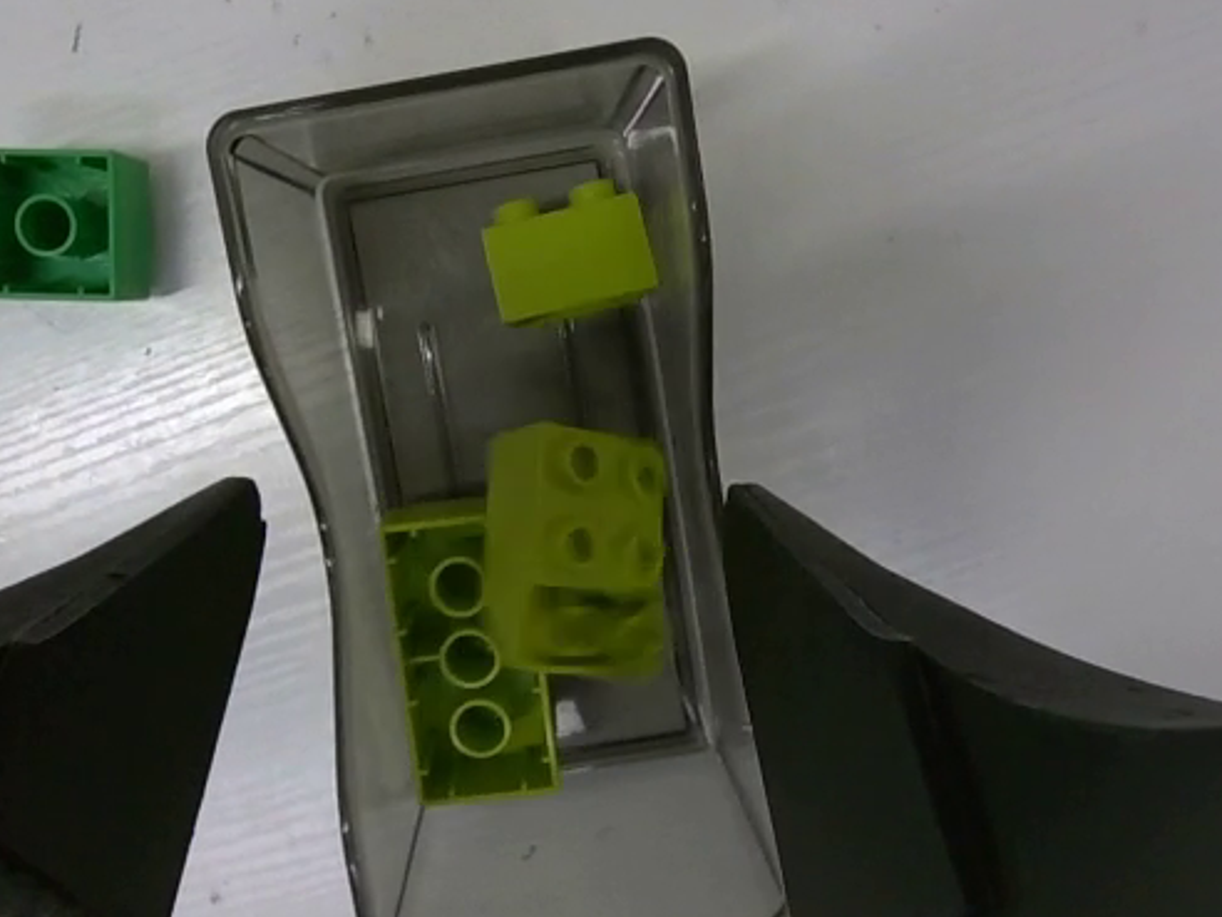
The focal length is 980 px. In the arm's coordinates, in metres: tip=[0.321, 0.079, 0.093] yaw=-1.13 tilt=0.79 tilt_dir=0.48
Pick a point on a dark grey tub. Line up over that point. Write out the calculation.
Dark grey tub: pixel (453, 88)
Where the gripper would land: (508, 460)
Offset right in the picture ≈ -0.006 m
Offset up in the picture ≈ 0.066 m
Picture right, in the arm's axes = (cos(yaw), sin(yaw)) = (cos(-1.13), sin(-1.13)) = (0.427, -0.904)
Picture up, in the arm's axes = (-sin(yaw), cos(yaw)) = (0.904, 0.427)
Move = offset right × picture right + offset up × picture up = -0.006 × (0.427, -0.904) + 0.066 × (0.904, 0.427) = (0.057, 0.034) m
Goal = tip + move = (0.321, 0.079) + (0.057, 0.034) = (0.378, 0.113) m
Length of the move = √(0.057² + 0.034²) = 0.066 m
Lined up already (within 0.02 m)? 0.066 ≥ 0.02, so no
